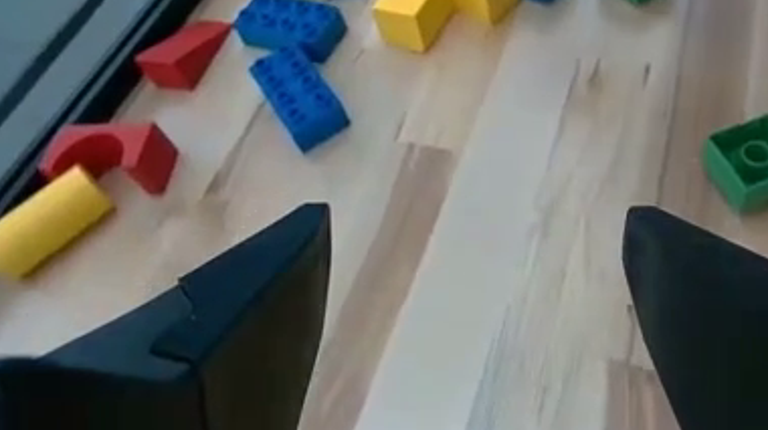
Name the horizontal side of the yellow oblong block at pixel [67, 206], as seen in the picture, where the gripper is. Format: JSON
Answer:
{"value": "right"}
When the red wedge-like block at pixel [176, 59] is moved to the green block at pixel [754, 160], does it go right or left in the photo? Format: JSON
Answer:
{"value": "right"}
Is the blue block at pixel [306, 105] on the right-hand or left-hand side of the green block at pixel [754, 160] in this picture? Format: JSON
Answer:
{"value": "left"}
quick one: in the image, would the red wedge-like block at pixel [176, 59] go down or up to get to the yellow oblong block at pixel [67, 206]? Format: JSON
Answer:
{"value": "down"}
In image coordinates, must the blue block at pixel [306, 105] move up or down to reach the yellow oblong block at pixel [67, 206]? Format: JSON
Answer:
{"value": "down"}
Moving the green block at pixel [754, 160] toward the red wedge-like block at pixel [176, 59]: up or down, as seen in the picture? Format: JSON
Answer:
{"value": "up"}
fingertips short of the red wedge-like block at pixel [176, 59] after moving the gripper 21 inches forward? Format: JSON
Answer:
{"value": false}
